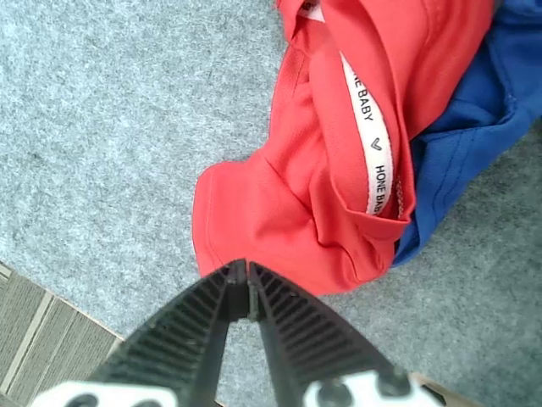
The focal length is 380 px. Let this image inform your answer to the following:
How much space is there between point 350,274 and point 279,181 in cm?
6.9

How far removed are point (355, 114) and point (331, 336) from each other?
0.287ft

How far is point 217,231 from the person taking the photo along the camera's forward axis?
20.2 cm

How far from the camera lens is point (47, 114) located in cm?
23.8

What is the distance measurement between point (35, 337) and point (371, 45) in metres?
1.302

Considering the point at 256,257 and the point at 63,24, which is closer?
the point at 256,257

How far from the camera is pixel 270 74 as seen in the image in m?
0.215

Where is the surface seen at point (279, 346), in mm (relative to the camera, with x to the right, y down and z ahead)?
(3, 33, 90)

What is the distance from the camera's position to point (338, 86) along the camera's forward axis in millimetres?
150

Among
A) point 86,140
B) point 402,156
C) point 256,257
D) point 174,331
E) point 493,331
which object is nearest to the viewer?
point 174,331

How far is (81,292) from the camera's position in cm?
25.3

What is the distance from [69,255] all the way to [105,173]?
2.38 inches

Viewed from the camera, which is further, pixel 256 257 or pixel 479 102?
pixel 256 257

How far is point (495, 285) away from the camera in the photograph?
211mm

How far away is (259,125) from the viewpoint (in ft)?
0.723

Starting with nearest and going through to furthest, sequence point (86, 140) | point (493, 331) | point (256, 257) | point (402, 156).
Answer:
point (402, 156), point (256, 257), point (493, 331), point (86, 140)

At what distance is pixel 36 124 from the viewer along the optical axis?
0.787ft

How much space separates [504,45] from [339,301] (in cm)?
15.2

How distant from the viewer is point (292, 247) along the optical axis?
0.630 ft

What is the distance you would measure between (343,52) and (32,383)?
137.9 centimetres

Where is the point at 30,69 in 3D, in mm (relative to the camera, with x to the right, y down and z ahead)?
(-147, -83, 236)

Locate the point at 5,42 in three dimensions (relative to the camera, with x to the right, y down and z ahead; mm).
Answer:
(-164, -100, 236)

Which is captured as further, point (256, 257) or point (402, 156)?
point (256, 257)
